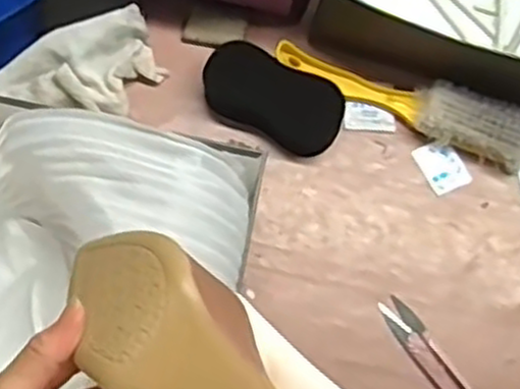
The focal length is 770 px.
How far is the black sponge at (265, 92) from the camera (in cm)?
68.7
